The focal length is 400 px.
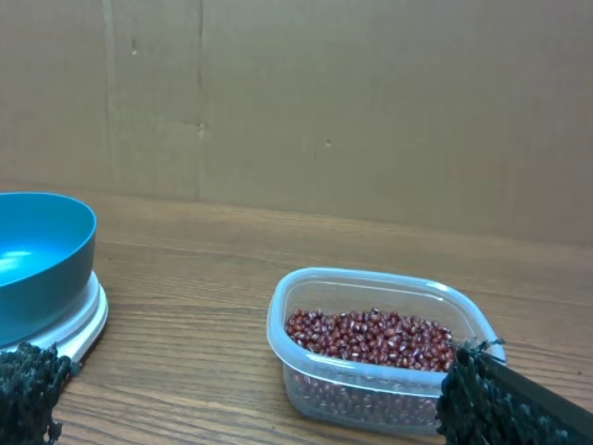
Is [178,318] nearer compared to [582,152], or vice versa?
[178,318]

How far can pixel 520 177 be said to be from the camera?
604mm

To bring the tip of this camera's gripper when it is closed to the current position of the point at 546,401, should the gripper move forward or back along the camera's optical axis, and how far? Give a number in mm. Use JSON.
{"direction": "back", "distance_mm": 23}

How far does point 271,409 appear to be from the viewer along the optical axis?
30.2 cm

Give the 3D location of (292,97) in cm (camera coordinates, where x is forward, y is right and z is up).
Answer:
(57.1, -0.7, 17.8)

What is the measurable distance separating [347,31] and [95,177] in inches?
17.62

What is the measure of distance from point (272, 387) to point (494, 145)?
0.46 metres

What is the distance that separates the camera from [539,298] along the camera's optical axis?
1.592 ft

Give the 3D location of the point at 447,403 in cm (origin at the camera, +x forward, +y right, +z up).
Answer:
(10.0, 3.6, -4.3)

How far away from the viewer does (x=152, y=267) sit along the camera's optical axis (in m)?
0.46

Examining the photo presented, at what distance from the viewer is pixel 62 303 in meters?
0.29

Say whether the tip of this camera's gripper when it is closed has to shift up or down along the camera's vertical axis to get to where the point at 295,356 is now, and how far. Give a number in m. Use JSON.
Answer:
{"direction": "down", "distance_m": 0.051}

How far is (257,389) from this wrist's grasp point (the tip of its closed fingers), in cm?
24.4

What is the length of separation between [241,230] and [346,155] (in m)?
0.19

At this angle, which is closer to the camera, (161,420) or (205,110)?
(161,420)

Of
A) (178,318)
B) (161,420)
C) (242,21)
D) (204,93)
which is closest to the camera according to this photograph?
(161,420)

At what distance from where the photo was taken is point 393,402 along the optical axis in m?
0.27

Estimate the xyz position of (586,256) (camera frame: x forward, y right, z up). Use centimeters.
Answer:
(60.0, 40.3, -4.7)

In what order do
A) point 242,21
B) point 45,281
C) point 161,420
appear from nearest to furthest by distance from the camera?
point 45,281
point 161,420
point 242,21

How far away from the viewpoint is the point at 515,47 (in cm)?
53.6

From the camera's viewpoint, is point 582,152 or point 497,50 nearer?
point 497,50

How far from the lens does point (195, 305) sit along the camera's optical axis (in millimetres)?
401

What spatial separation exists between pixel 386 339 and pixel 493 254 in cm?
32.7

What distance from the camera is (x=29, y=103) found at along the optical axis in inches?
23.09

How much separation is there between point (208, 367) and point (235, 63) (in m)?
0.41

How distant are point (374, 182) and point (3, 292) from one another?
1.628 ft

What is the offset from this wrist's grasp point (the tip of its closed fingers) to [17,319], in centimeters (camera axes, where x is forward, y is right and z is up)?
(16.2, -18.2, -3.3)
